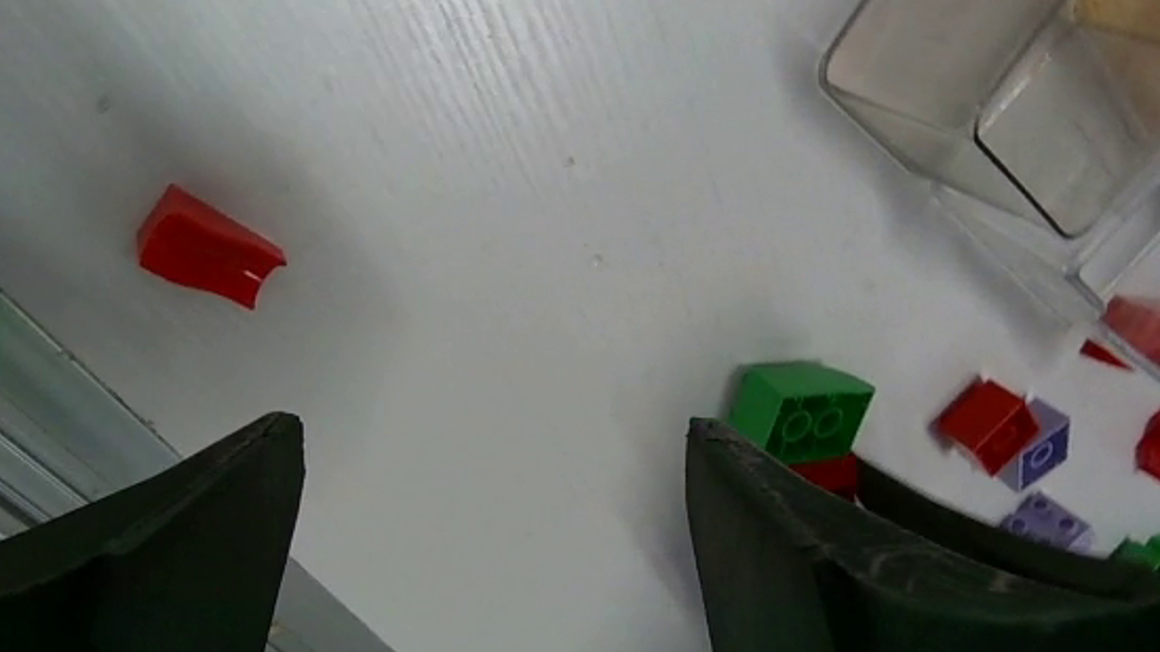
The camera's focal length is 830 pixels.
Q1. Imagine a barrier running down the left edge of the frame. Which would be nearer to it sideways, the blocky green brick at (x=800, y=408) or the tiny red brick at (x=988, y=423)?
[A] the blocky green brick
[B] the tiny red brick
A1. [A]

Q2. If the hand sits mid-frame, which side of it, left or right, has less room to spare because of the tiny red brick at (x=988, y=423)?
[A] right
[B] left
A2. [A]

